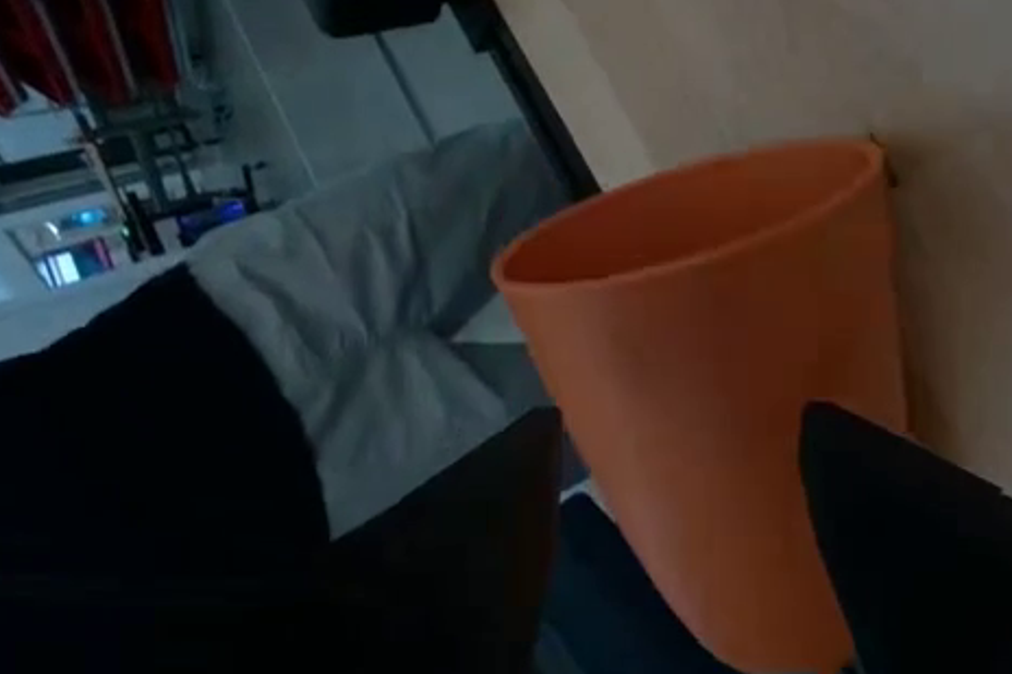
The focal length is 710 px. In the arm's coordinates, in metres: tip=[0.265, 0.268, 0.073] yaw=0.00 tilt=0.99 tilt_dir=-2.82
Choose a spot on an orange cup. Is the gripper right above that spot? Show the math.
Orange cup: at (699, 291)
Going straight down, the gripper lands at: (787, 369)
Offset right in the image ~ -0.011 m
Offset up in the image ~ 0.014 m
Image right, in the arm's axes = (cos(yaw), sin(yaw)) = (cos(0.00), sin(0.00)) = (1.000, 0.000)
Image up, in the arm's axes = (-sin(yaw), cos(yaw)) = (0.000, 1.000)
Move = offset right * image right + offset up * image up = -0.011 * (1.000, 0.000) + 0.014 * (0.000, 1.000) = (-0.011, 0.014) m
Target = tip + move = (0.265, 0.268) + (-0.011, 0.014) = (0.254, 0.282) m
Distance to move = sqrt((-0.011)**2 + 0.014**2) = 0.018 m
Lined up (within 0.02 m)? 0.018 < 0.02, so yes
